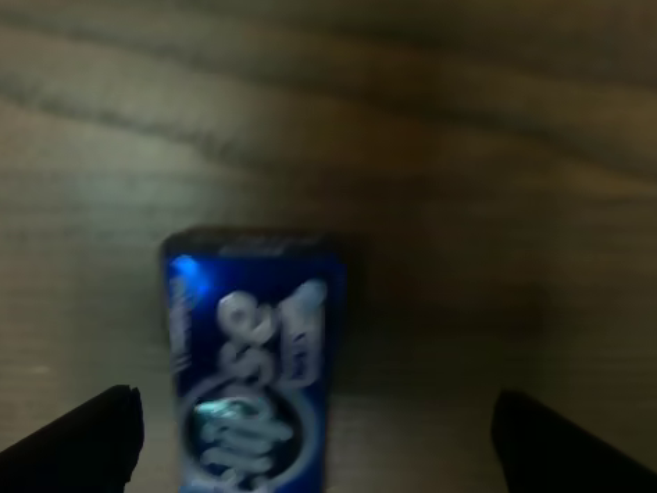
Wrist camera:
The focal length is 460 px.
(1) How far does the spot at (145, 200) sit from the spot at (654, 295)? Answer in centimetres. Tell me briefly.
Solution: About 13.5 centimetres, straight-line.
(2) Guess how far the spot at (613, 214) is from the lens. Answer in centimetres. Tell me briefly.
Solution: It's 11.7 centimetres away.
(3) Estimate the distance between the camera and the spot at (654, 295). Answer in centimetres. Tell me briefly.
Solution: 12.2 centimetres.
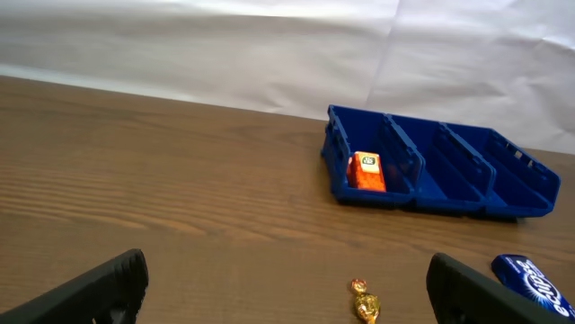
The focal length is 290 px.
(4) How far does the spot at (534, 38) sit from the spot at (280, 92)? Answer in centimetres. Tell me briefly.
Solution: About 48.0 centimetres, straight-line.
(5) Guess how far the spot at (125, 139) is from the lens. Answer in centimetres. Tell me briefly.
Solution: It's 44.8 centimetres away.
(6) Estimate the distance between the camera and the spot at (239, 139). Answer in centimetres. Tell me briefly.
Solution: 50.2 centimetres.
